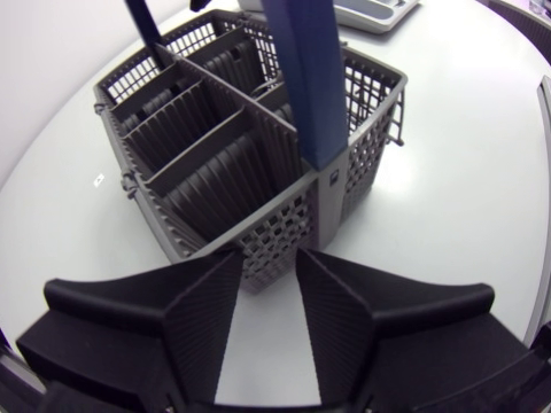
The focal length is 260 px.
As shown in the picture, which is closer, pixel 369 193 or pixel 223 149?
pixel 223 149

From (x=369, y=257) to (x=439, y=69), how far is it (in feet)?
0.967

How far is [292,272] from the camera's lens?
201 millimetres

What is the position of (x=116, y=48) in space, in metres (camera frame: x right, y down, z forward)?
(-0.414, -0.403, 0.490)

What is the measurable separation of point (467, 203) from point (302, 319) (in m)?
0.182

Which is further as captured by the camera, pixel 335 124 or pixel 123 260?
pixel 123 260

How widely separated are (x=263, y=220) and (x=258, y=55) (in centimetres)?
20.7

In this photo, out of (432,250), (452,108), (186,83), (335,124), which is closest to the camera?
(335,124)

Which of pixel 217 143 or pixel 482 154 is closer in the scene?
pixel 217 143

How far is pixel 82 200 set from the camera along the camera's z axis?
281 mm

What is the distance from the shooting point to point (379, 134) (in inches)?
5.92

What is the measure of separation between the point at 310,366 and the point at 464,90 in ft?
1.203

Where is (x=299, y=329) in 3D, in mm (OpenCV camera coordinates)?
(18, 94, 181)

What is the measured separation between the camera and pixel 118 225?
25.1 centimetres

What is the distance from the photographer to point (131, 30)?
0.492m

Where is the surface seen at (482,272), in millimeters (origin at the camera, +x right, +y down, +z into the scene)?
(179, 61, 168)

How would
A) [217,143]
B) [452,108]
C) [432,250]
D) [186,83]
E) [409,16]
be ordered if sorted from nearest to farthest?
[217,143], [432,250], [186,83], [452,108], [409,16]

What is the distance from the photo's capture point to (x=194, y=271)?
71mm

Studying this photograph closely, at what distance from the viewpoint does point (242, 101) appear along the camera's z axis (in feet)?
0.525

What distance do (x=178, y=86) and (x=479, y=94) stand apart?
375 millimetres

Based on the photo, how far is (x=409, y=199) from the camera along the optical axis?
0.211m

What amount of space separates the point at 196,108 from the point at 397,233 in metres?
0.198

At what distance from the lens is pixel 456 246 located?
0.184 m
